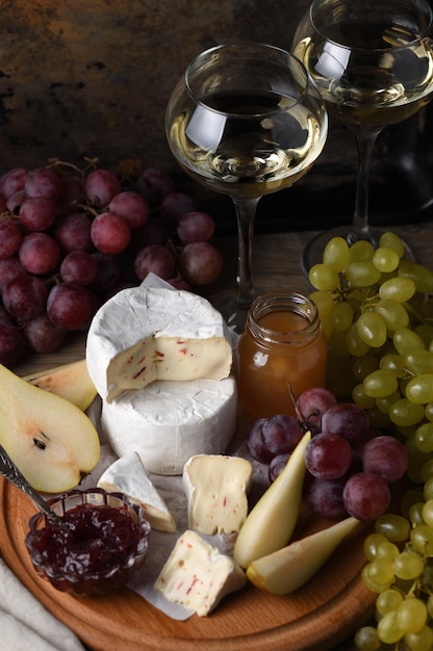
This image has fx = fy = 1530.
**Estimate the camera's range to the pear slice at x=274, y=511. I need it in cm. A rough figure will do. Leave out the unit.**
83

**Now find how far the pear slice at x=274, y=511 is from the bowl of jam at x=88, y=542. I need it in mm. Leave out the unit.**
102

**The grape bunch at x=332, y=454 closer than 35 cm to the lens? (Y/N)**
N

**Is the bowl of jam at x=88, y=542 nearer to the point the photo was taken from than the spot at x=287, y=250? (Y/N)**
Y

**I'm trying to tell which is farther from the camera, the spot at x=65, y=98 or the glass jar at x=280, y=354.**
spot at x=65, y=98

